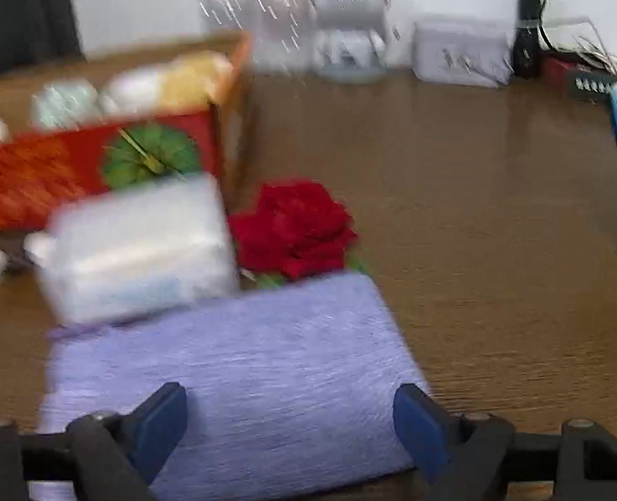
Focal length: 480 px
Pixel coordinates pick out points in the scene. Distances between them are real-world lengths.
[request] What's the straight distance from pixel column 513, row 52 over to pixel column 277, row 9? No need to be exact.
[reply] 11 inches
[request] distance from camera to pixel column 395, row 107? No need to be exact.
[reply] 16 inches
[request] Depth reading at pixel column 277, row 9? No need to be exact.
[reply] 19 inches
